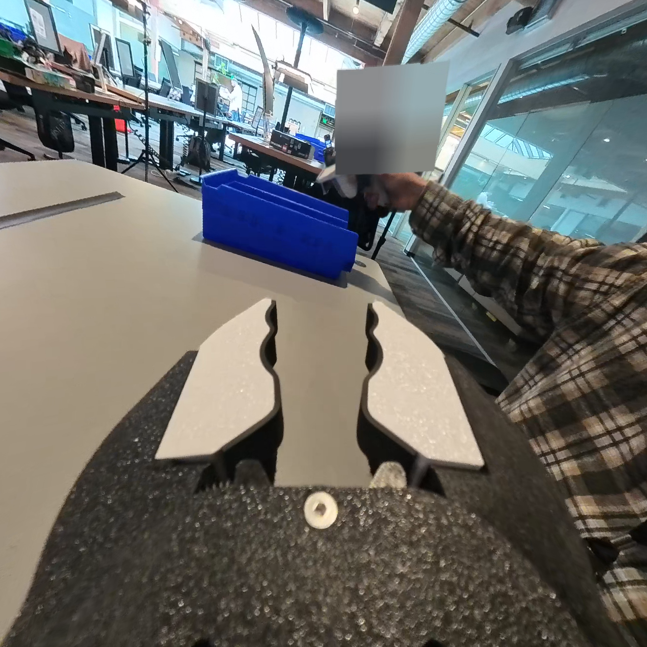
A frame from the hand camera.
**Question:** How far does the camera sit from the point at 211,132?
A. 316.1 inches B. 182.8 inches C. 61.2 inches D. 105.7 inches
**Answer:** B

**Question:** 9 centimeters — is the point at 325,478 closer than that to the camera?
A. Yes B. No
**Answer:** B

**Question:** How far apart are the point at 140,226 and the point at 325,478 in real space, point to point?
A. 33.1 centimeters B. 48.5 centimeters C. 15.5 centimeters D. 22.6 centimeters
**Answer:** B

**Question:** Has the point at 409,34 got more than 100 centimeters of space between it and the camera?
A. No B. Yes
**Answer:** B

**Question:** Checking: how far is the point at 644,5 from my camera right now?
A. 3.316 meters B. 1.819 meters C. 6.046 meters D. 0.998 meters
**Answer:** B

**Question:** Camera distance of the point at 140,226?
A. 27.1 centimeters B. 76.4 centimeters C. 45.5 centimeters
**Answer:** C

